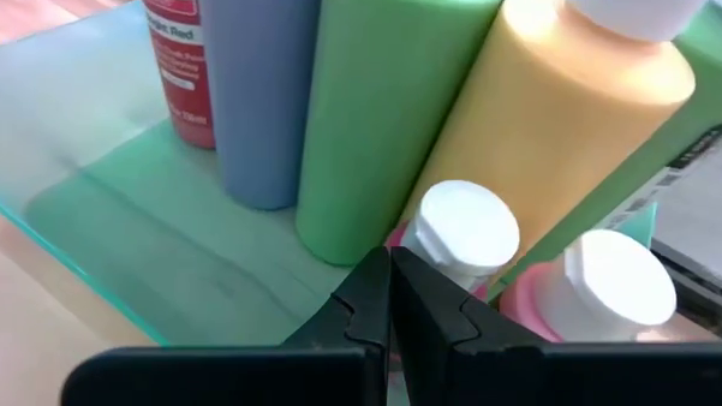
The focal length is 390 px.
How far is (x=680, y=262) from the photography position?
215mm

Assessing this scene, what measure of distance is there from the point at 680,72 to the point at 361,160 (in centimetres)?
8.9

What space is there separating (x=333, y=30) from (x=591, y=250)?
90mm

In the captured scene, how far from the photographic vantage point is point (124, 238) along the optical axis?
0.591 ft

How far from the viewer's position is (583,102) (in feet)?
0.272

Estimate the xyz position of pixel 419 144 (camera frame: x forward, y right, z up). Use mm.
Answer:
(131, 20, 20)

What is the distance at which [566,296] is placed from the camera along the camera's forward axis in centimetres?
9.8

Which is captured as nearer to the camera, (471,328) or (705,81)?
(471,328)

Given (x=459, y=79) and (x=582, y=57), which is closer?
(x=582, y=57)

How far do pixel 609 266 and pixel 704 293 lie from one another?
0.550ft

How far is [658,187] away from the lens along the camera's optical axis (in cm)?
13.4

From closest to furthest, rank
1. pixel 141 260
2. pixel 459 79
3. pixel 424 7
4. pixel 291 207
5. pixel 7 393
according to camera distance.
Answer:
pixel 424 7 < pixel 459 79 < pixel 7 393 < pixel 141 260 < pixel 291 207

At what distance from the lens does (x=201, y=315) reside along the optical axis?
0.166m

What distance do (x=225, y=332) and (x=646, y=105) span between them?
0.163 m

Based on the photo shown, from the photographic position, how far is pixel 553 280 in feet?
0.340

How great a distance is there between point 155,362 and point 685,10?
4.11 inches

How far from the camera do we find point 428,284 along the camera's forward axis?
80mm

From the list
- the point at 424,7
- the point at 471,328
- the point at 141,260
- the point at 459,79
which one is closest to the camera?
the point at 471,328

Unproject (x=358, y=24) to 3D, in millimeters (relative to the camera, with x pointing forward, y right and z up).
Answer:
(98, -1, 46)

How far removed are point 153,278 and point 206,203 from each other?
4.6 cm

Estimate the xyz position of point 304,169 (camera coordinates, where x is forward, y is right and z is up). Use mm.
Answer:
(163, -24, 14)

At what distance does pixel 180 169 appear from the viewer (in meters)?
0.209

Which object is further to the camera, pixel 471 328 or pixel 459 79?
pixel 459 79
